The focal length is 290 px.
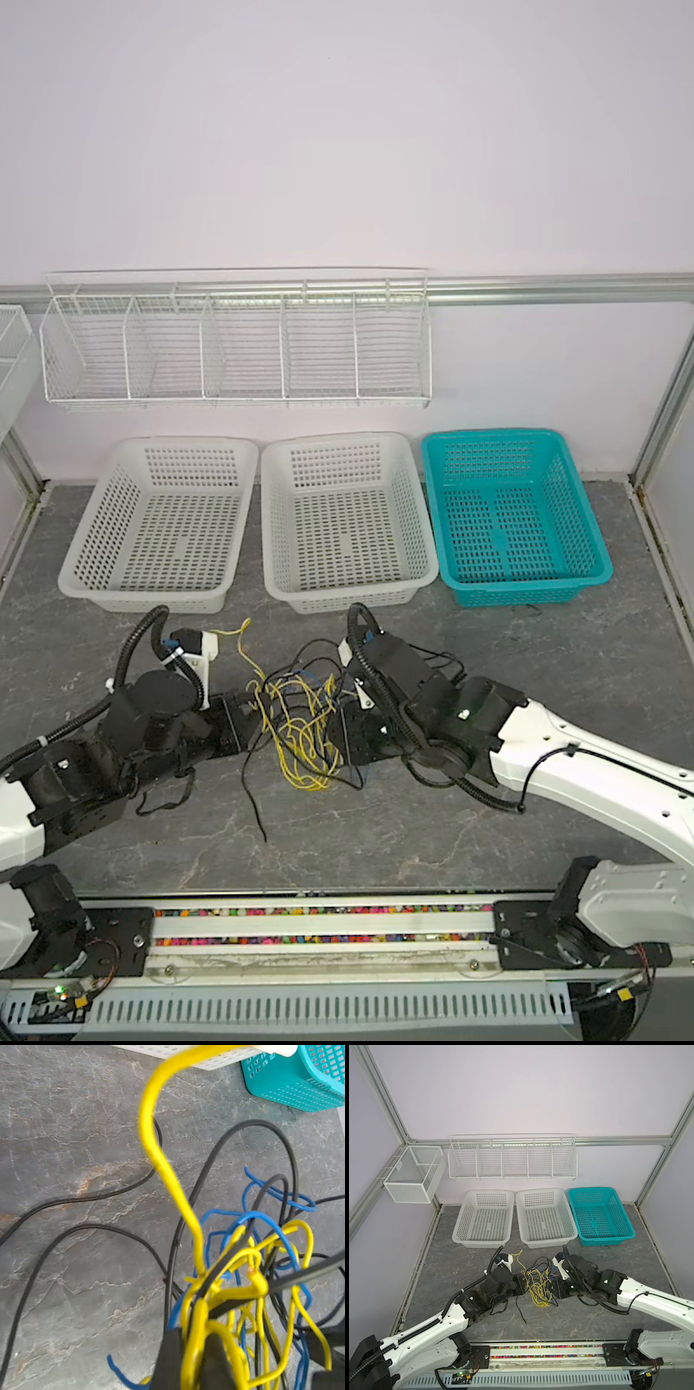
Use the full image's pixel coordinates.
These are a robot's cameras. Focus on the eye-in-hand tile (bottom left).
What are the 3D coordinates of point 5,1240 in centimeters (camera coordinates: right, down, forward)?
(-11.1, 1.3, 20.1)

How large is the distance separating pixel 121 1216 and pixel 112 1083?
0.121 metres

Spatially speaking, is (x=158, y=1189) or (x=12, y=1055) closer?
(x=12, y=1055)

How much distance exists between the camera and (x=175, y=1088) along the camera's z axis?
319mm

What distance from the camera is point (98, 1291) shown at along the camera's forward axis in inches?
9.17

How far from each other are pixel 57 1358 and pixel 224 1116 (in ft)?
0.986

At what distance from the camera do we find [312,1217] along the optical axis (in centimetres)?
45.4

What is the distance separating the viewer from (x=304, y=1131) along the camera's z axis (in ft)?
1.623

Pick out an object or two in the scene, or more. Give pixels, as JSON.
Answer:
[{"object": "yellow cable", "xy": [151, 1144]}]

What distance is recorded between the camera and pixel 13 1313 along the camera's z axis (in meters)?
0.198

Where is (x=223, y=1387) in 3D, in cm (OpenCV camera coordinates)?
(1.2, 3.7, 7.2)

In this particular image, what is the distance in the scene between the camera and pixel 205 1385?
0.074 metres

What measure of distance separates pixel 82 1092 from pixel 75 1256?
0.133m

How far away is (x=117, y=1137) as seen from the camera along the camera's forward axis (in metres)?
0.263

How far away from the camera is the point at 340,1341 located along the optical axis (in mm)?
162

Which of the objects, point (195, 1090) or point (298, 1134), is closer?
point (195, 1090)

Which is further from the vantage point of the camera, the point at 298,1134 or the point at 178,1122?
the point at 298,1134

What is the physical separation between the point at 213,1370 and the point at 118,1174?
0.204 meters
